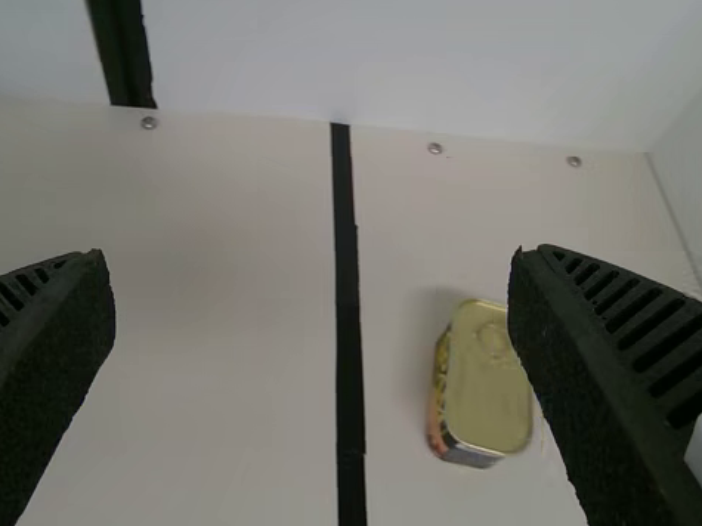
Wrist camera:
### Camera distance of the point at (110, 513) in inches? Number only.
13

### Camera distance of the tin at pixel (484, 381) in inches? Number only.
15

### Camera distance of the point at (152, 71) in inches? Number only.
19

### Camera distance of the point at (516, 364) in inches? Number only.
15

